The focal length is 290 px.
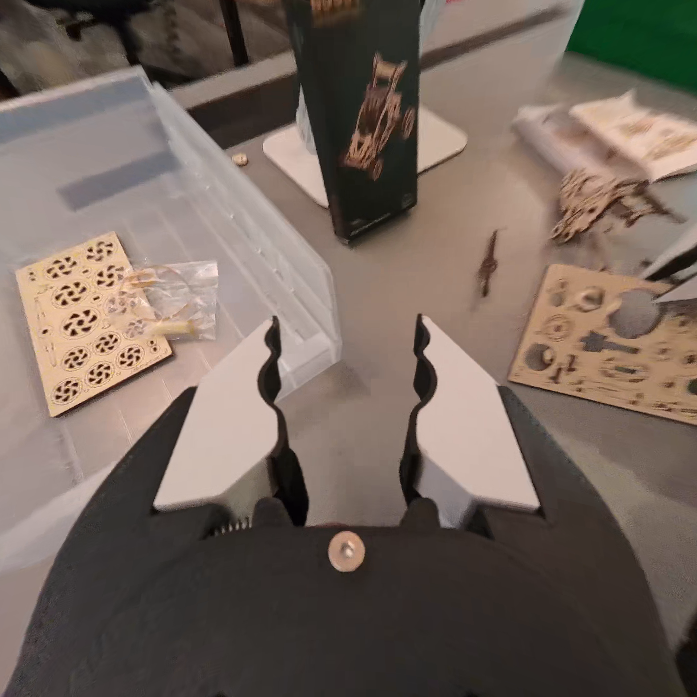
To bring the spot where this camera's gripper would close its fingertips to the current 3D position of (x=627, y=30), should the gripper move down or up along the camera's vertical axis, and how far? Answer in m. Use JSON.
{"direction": "up", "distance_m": 0.462}

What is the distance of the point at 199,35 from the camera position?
2.114m

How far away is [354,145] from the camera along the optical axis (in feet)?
0.772

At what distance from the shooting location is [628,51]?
45.2 cm

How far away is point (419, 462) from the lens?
0.070 m

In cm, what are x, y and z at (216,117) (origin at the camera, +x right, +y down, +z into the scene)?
(-18.1, -31.9, 40.3)

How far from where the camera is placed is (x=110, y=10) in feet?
3.811

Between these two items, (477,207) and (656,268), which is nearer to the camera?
(656,268)

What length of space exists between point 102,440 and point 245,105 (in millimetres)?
465

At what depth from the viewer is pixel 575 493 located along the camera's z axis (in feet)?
0.202

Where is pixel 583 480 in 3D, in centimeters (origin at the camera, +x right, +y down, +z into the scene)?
(5.1, 2.9, 6.4)

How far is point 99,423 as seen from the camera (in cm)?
21.6

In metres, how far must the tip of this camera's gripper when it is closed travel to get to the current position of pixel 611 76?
0.663

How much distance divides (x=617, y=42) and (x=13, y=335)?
0.866m

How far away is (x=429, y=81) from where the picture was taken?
1.487 feet

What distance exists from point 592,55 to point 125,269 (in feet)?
2.505

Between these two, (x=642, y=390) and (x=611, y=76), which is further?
(x=611, y=76)

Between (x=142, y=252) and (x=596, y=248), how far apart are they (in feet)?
1.487

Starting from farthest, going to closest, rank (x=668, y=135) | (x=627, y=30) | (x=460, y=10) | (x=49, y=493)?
(x=460, y=10), (x=627, y=30), (x=668, y=135), (x=49, y=493)

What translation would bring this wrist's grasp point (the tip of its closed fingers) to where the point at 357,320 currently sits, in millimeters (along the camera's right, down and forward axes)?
(8, -10, 106)

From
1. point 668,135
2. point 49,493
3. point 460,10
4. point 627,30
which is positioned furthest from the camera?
point 460,10

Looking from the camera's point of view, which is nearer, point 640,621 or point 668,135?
point 640,621

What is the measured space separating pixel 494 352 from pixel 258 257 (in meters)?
0.231

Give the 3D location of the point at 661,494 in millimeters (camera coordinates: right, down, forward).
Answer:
(210, 98, 196)

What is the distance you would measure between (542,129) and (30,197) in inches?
22.44

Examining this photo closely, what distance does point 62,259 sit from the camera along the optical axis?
0.915ft

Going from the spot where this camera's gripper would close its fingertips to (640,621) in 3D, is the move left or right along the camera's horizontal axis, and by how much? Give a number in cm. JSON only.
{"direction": "right", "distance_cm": 4.5}
